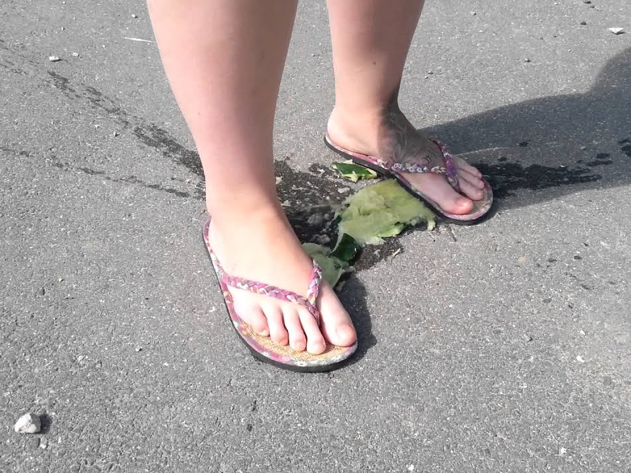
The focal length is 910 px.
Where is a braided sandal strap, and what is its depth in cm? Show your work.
Position in the image: (282, 292)
Opposite edges: (222, 280), (318, 295)
Apparent size = √((318 − 222)² + (295 − 280)²) = 97 px
Physical size ≈ 10.8 cm
Distance from the camera = focal length × physical size / apparent size = 910 × 10.8 / 97 = 101.3 cm
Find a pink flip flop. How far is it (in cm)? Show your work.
Position in the image: (421, 168)
Opposite edges: (323, 138), (488, 209)
Apparent size = √((488 − 323)² + (209 − 138)²) = 180 px
Physical size ≈ 23.5 cm
Distance from the camera = focal length × physical size / apparent size = 910 × 23.5 / 180 = 118.8 cm
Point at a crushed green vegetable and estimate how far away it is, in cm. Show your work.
Position in the image: (382, 213)
Opposite edges: (340, 219), (430, 210)
Apparent size = √((430 − 340)² + (219 − 210)²) = 90 px
Physical size ≈ 11.7 cm
Distance from the camera = focal length × physical size / apparent size = 910 × 11.7 / 90 = 118.3 cm
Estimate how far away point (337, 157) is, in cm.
128.5
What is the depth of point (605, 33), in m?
1.606
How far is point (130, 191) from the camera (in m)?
1.208
